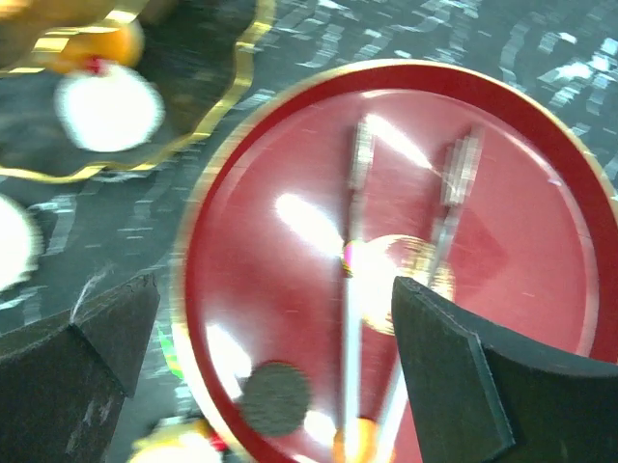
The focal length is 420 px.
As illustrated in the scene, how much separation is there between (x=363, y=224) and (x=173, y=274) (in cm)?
13.8

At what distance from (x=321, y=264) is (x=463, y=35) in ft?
0.658

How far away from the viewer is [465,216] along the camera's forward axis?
0.303 m

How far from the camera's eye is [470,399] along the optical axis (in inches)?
3.35

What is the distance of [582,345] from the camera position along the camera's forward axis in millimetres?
302

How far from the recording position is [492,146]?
306 millimetres

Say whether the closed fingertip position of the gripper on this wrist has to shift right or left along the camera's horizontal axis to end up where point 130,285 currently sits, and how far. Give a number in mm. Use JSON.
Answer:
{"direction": "left", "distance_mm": 42}

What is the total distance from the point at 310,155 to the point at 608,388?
0.853 feet

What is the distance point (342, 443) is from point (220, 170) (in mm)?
201

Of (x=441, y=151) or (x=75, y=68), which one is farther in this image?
(x=441, y=151)

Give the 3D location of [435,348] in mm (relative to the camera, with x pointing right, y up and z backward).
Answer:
(31, -29, -104)

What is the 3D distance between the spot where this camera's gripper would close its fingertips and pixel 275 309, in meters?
0.145

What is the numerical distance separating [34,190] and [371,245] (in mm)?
240

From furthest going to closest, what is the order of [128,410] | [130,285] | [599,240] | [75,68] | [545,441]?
[599,240], [128,410], [75,68], [130,285], [545,441]

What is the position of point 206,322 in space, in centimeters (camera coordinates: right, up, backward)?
(-7.1, -6.3, -28.5)

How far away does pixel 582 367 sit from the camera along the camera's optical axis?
64mm

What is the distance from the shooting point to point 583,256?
306 millimetres

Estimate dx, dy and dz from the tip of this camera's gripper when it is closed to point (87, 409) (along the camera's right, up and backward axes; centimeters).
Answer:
(-3.9, -2.3, 5.3)

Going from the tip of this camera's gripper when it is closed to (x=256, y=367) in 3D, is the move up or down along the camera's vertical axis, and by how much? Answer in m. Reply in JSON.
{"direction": "down", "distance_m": 0.075}

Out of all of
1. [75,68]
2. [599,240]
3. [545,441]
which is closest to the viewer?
[545,441]

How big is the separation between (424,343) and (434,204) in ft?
0.667

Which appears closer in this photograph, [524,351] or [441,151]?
[524,351]

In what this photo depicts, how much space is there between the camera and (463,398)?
0.288ft

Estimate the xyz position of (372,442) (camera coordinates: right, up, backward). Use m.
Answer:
(0.043, -0.144, -0.284)

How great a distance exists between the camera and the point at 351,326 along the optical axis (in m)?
0.285

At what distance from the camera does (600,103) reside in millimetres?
318
